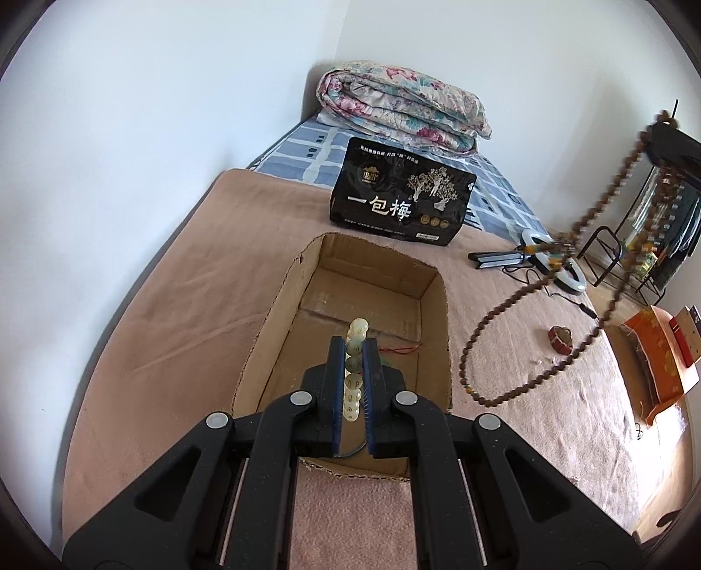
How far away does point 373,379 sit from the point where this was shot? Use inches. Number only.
3.5
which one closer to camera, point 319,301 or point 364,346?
point 364,346
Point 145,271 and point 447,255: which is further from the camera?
point 447,255
